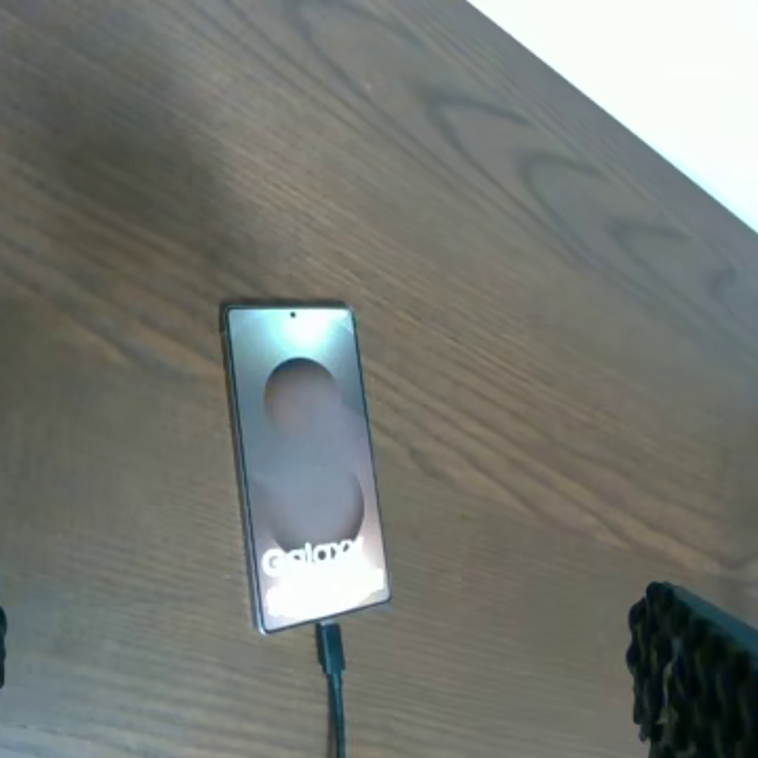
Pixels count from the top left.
Operator: Sideways distance, fingertips to the phone at (x=291, y=346)?
1. left 2 cm
2. right 2 cm
Robot: 1
Operator: How much distance separates the camera from the phone at (x=291, y=346)?
1. 79 cm
2. 53 cm
3. 117 cm
4. 36 cm
Robot: 4
